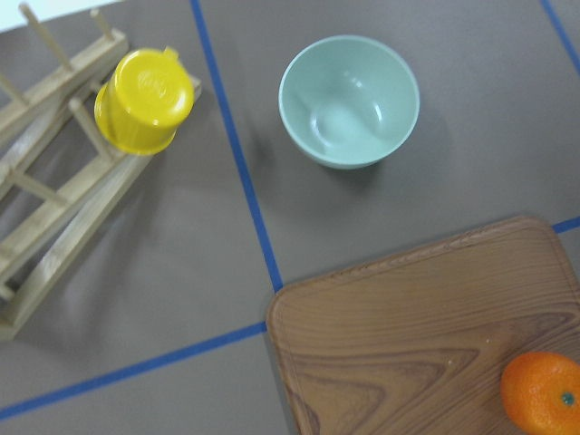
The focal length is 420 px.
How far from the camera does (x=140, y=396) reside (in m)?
0.390

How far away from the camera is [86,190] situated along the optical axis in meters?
0.375

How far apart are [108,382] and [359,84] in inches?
15.36

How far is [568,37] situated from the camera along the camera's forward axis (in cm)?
49.6

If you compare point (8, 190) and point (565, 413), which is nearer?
point (565, 413)

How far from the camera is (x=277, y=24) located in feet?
1.619

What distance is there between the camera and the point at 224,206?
17.25 inches

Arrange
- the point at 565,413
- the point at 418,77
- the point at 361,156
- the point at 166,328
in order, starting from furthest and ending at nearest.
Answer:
the point at 418,77, the point at 361,156, the point at 166,328, the point at 565,413

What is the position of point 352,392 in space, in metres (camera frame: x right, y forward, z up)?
(0.056, 0.380, -0.157)

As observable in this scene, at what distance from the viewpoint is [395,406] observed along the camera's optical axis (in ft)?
1.239

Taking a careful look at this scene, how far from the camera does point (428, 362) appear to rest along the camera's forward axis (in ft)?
1.273

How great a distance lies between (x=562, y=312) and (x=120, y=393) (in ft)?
1.393

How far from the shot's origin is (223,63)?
479 millimetres

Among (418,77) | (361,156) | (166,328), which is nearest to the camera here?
(166,328)

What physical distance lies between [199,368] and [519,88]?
45.8 cm

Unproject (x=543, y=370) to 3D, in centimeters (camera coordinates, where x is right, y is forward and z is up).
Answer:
(21.2, 35.1, -12.7)

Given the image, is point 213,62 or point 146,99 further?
point 213,62

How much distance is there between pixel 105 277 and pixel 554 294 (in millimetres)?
439

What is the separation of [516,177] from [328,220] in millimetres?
207

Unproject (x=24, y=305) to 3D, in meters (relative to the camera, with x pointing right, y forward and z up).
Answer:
(-0.251, 0.396, -0.082)

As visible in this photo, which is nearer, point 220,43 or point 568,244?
point 568,244

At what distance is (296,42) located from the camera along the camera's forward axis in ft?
1.601

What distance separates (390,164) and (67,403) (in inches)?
15.50
